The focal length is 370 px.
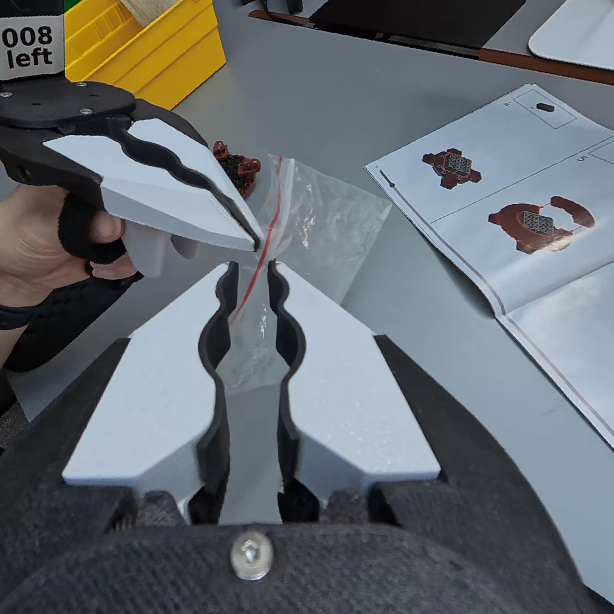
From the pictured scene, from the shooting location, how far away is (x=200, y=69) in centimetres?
49.6

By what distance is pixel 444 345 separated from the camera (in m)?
0.289

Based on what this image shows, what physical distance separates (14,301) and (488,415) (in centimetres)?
32.5

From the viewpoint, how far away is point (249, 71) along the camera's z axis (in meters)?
0.505

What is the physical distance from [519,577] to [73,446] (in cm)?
7.3

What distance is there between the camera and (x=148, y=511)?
0.184 ft

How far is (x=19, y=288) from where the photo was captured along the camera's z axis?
221 mm

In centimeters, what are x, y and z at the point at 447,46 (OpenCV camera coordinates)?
(15.8, -30.6, 45.3)

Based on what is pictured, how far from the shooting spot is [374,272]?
12.85 inches

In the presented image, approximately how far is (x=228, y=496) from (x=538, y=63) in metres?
0.501

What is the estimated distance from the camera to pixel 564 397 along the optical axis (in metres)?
0.263

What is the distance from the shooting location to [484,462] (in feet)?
0.235

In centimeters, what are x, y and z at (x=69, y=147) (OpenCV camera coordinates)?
(-10.4, -6.9, 14.6)

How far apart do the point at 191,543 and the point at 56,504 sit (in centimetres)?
2.5

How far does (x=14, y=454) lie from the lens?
0.202ft

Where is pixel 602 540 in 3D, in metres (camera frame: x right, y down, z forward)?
(0.154, 0.124, 0.229)
